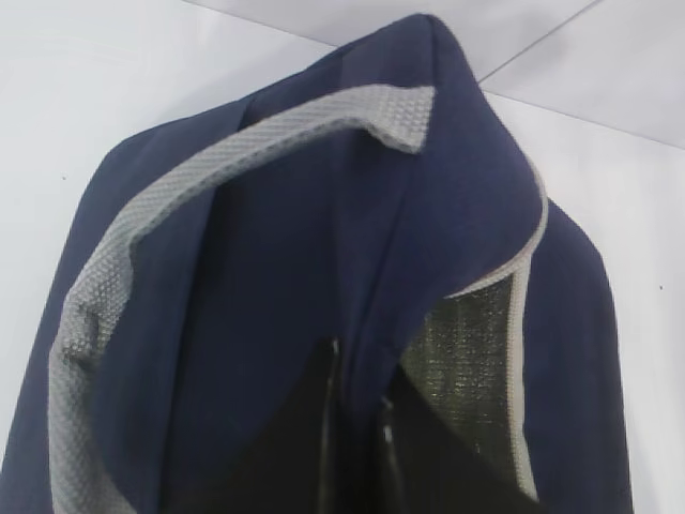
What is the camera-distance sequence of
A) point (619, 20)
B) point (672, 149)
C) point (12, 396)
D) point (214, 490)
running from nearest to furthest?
point (214, 490)
point (12, 396)
point (619, 20)
point (672, 149)

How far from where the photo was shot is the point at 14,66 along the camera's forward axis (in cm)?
31.9

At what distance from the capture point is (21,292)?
29.0 cm

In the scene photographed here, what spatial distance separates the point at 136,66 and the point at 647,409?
1.817 feet

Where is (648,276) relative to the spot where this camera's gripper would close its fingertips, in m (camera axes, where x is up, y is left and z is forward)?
(-0.009, -0.335, 0.466)

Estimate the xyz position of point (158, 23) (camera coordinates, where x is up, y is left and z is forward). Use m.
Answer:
(0.152, 0.128, 0.372)

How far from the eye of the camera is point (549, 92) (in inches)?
21.41

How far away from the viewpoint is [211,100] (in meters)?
0.377

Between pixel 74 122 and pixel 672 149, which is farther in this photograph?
pixel 672 149

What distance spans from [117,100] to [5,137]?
0.226 ft

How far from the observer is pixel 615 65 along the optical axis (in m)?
0.499

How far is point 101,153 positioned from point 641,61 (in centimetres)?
47.2

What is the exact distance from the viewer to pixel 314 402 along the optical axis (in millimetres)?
88

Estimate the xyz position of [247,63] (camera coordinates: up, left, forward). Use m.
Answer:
(0.133, 0.072, 0.401)

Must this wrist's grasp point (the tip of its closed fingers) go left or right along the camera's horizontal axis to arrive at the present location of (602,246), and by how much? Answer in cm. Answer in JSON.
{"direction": "right", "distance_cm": 27.2}

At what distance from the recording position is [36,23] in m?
0.332

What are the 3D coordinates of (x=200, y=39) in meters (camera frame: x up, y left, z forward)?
(0.146, 0.103, 0.386)

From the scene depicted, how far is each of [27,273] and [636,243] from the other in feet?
1.911

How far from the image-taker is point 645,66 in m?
0.502

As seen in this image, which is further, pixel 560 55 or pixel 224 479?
pixel 560 55

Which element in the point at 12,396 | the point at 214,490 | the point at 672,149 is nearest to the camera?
the point at 214,490

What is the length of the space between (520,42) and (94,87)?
0.345 meters

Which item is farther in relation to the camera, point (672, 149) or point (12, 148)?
point (672, 149)

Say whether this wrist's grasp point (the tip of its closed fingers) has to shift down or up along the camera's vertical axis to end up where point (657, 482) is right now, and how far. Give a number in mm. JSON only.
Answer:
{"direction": "down", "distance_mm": 203}

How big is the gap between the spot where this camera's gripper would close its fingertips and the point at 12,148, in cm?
28.1

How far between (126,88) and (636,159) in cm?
56.9

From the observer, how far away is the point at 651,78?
522 millimetres
